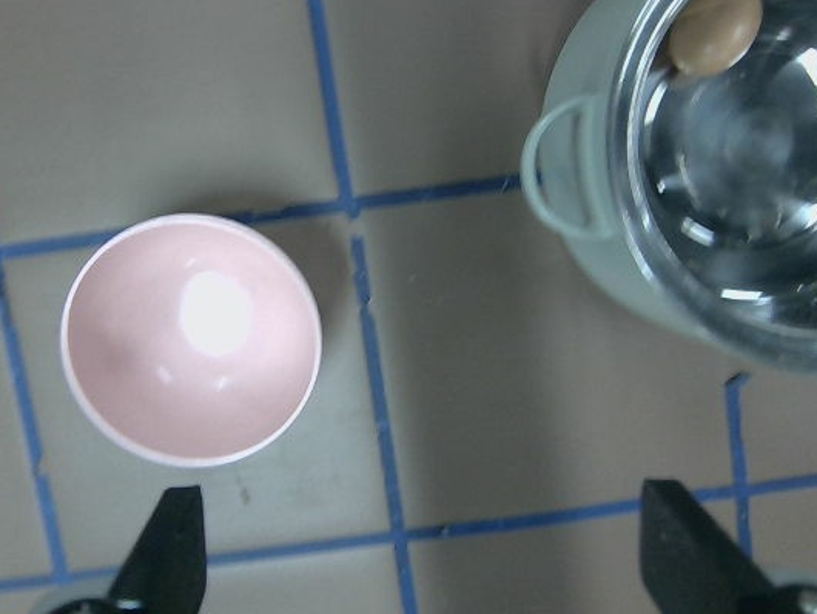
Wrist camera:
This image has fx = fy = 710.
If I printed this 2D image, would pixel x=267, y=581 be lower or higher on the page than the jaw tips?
lower
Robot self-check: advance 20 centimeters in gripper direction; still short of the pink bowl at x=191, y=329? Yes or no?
yes
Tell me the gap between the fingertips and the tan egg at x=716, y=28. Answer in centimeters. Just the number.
35.0
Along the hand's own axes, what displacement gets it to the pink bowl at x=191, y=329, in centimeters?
left: 12.7, then down: 3.2, then forward: 31.6
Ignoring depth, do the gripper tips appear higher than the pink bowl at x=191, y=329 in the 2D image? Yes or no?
no
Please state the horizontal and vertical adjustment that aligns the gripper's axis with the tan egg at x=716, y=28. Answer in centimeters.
right: 18.6, then up: 15.3
